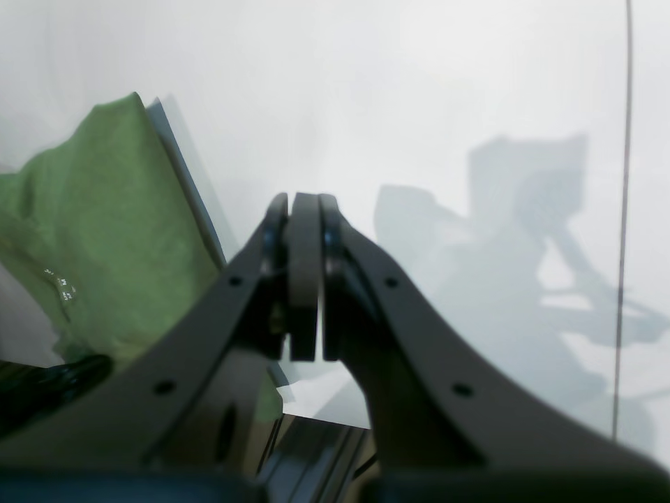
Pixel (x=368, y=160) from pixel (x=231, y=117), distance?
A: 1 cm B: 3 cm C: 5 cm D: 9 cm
D
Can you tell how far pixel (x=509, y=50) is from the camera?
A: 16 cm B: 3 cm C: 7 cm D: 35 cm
A
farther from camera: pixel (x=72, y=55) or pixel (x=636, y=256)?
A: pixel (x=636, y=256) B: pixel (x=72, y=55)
B
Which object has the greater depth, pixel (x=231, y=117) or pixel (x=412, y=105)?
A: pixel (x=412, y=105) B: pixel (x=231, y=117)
B
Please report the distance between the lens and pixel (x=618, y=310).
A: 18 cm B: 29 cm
A
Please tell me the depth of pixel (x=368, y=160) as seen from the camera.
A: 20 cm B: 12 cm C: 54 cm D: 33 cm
A
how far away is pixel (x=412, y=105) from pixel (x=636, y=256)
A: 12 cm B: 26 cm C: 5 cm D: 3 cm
A
